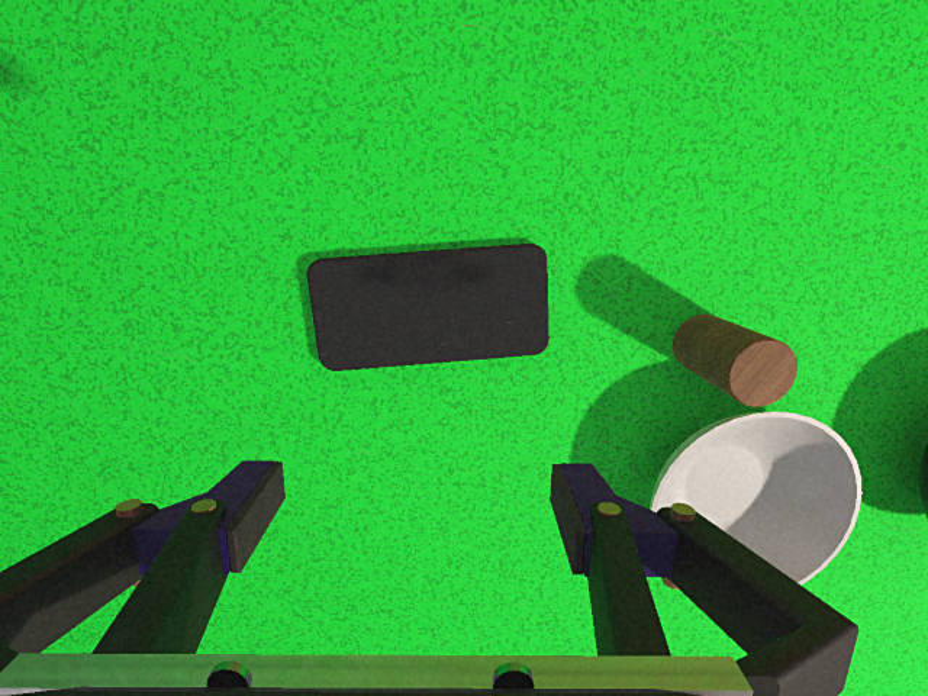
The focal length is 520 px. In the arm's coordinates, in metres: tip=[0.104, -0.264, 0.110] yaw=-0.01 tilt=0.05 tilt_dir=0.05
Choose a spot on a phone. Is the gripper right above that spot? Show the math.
Phone: pixel (429, 306)
Going straight down, the gripper lands at: (426, 320)
Offset right in the image ≈ 0.003 m
Offset up in the image ≈ 0.008 m
Image right, in the arm's axes = (cos(yaw), sin(yaw)) = (cos(-0.01), sin(-0.01)) = (1.000, -0.010)
Image up, in the arm's axes = (-sin(yaw), cos(yaw)) = (0.010, 1.000)
Move = offset right * image right + offset up * image up = 0.003 * (1.000, -0.010) + 0.008 * (0.010, 1.000) = (0.003, 0.008) m
Target = tip + move = (0.104, -0.264) + (0.003, 0.008) = (0.107, -0.256) m
Length of the move = sqrt(0.003^2 + 0.008^2) = 0.009 m
Lined up (within 0.02 m)? 0.009 < 0.02, so yes
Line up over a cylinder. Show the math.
Cylinder: pixel (735, 358)
Going straight down, the gripper lands at: (426, 320)
Offset right in the image ≈ 0.163 m
Offset up in the image ≈ -0.008 m
Image right, in the arm's axes = (cos(yaw), sin(yaw)) = (cos(-0.01), sin(-0.01)) = (1.000, -0.010)
Image up, in the arm's axes = (-sin(yaw), cos(yaw)) = (0.010, 1.000)
Move = offset right * image right + offset up * image up = 0.163 * (1.000, -0.010) + (-0.008) * (0.010, 1.000) = (0.163, -0.010) m
Target = tip + move = (0.104, -0.264) + (0.163, -0.010) = (0.267, -0.274) m
Length of the move = sqrt(0.163^2 + (-0.010)^2) = 0.163 m
Lined up already (within 0.02 m)? 0.163 >= 0.02, so no
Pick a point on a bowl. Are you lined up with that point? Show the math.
Bowl: pixel (769, 486)
Going straight down, the gripper lands at: (426, 320)
Offset right in the image ≈ 0.241 m
Offset up in the image ≈ -0.122 m
Image right, in the arm's axes = (cos(yaw), sin(yaw)) = (cos(-0.01), sin(-0.01)) = (1.000, -0.010)
Image up, in the arm's axes = (-sin(yaw), cos(yaw)) = (0.010, 1.000)
Move = offset right * image right + offset up * image up = 0.241 * (1.000, -0.010) + (-0.122) * (0.010, 1.000) = (0.240, -0.124) m
Target = tip + move = (0.104, -0.264) + (0.240, -0.124) = (0.344, -0.388) m
Length of the move = sqrt(0.240^2 + (-0.124)^2) = 0.270 m
Lined up (within 0.02 m)? 0.270 >= 0.02, so no
